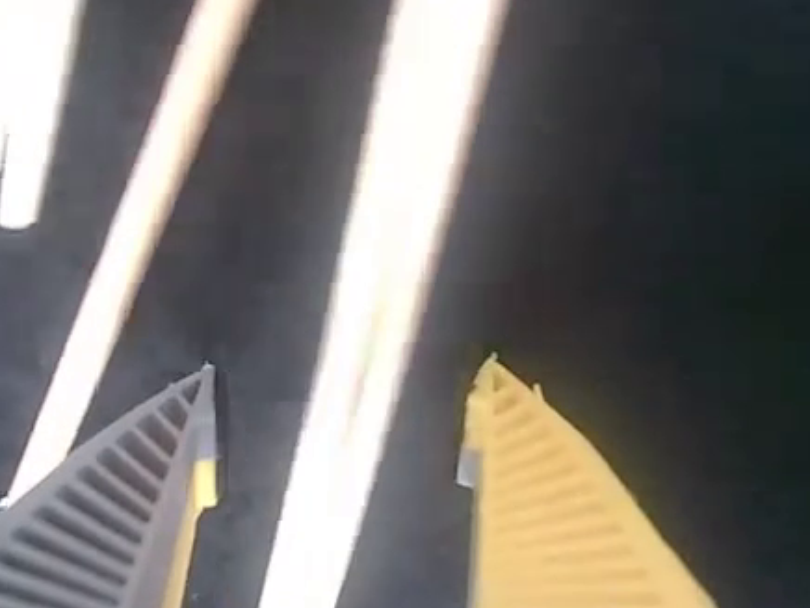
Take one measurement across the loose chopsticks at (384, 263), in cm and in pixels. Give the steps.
Real size ≈ 1.5 cm
Edge pixels: (340, 253), (433, 275)
Apparent size = √((433 - 340)² + (275 - 253)²) = 96 px
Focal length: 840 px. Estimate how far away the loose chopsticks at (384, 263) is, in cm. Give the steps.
Depth = focal length × real size / apparent size = 840 × 1.5 / 96 = 13.1 cm
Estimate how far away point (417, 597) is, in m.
0.145
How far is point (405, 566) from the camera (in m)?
0.144
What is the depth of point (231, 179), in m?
0.131
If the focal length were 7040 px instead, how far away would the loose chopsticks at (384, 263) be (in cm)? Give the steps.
Depth = focal length × real size / apparent size = 7040 × 1.5 / 96 = 110.0 cm
